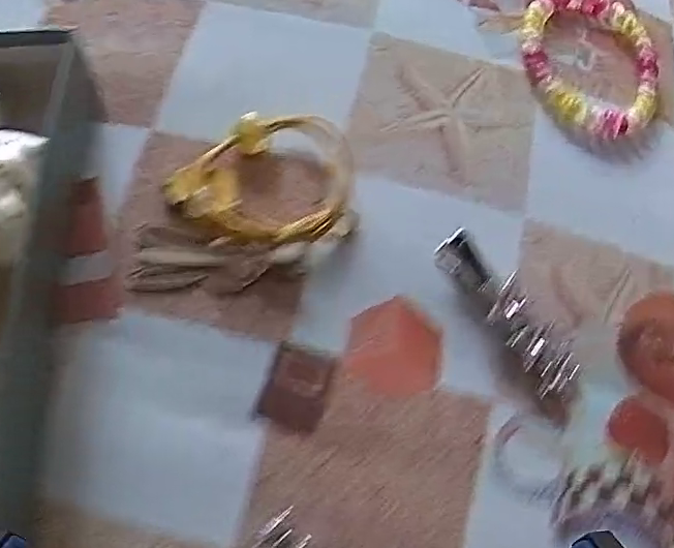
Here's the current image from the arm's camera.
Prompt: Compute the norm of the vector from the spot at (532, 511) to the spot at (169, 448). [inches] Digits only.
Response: 4.5

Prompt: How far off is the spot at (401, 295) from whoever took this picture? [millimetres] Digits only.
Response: 202

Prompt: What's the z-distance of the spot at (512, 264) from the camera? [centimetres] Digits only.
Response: 20.8

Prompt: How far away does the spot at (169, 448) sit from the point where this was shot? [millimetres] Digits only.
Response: 180

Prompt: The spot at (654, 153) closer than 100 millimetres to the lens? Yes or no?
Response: no

